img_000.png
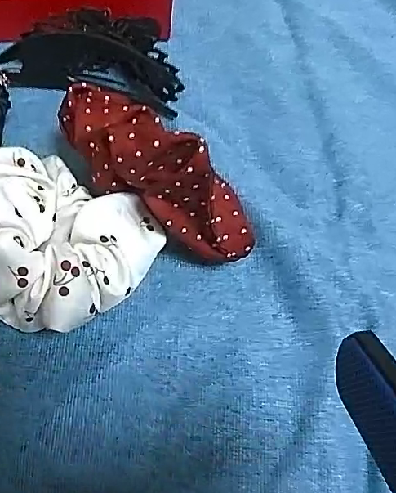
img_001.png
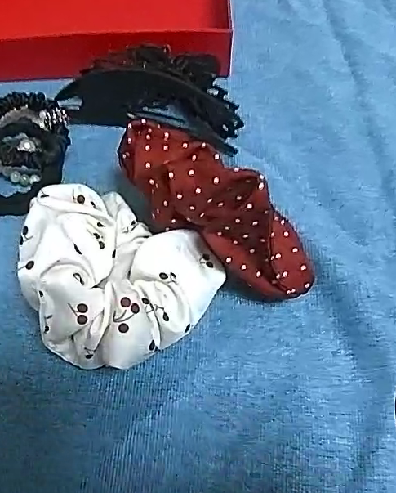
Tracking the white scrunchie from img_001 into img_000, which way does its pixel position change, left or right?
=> left
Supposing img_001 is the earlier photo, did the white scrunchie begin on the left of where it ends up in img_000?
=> no
